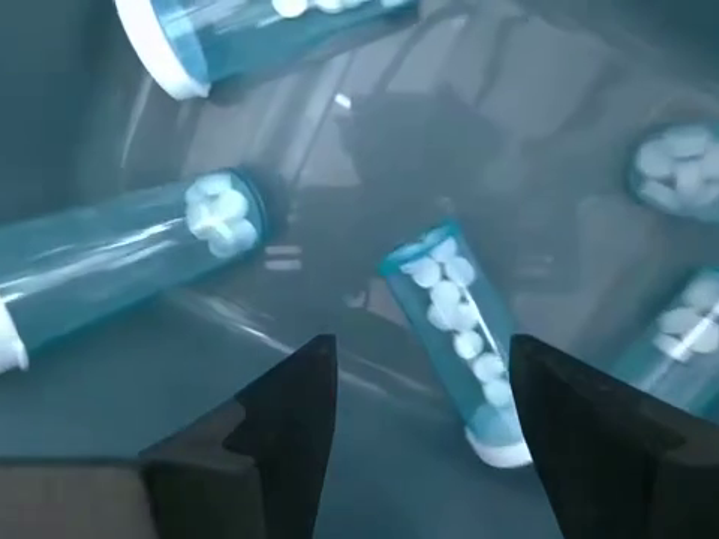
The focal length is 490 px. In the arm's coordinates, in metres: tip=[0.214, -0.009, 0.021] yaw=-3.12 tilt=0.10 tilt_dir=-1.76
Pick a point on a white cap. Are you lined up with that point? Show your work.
White cap: at (156, 38)
Where the gripper would land: (418, 328)
Error right in the image ~ -0.055 m
Error up in the image ~ 0.068 m
Image right, in the arm's axes = (cos(yaw), sin(yaw)) = (cos(-3.12), sin(-3.12)) = (-1.000, -0.022)
Image up, in the arm's axes = (-sin(yaw), cos(yaw)) = (0.022, -1.000)
Move = error right * image right + error up * image up = -0.055 * (-1.000, -0.022) + 0.068 * (0.022, -1.000) = (0.056, -0.067) m
Goal = tip + move = (0.214, -0.009) + (0.056, -0.067) = (0.270, -0.076) m
Distance to move = sqrt(0.056**2 + (-0.067)**2) = 0.087 m
Lined up (within 0.02 m)? 0.087 >= 0.02, so no
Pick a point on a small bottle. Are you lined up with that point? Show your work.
Small bottle: at (448, 300)
Where the gripper would land: (418, 328)
Error right in the image ~ 0.008 m
Error up in the image ~ 0.008 m
Image right, in the arm's axes = (cos(yaw), sin(yaw)) = (cos(-3.12), sin(-3.12)) = (-1.000, -0.022)
Image up, in the arm's axes = (-sin(yaw), cos(yaw)) = (0.022, -1.000)
Move = error right * image right + error up * image up = 0.008 * (-1.000, -0.022) + 0.008 * (0.022, -1.000) = (-0.008, -0.008) m
Goal = tip + move = (0.214, -0.009) + (-0.008, -0.008) = (0.206, -0.017) m
Distance to move = sqrt((-0.008)**2 + (-0.008)**2) = 0.011 m
Lined up (within 0.02 m)? 0.011 < 0.02, so yes
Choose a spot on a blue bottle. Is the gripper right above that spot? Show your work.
Blue bottle: at (202, 39)
Where the gripper would land: (418, 328)
Error right in the image ~ -0.048 m
Error up in the image ~ 0.069 m
Image right, in the arm's axes = (cos(yaw), sin(yaw)) = (cos(-3.12), sin(-3.12)) = (-1.000, -0.022)
Image up, in the arm's axes = (-sin(yaw), cos(yaw)) = (0.022, -1.000)
Move = error right * image right + error up * image up = -0.048 * (-1.000, -0.022) + 0.069 * (0.022, -1.000) = (0.050, -0.068) m
Goal = tip + move = (0.214, -0.009) + (0.050, -0.068) = (0.264, -0.077) m
Distance to move = sqrt(0.050**2 + (-0.068)**2) = 0.084 m
Lined up (within 0.02 m)? 0.084 >= 0.02, so no
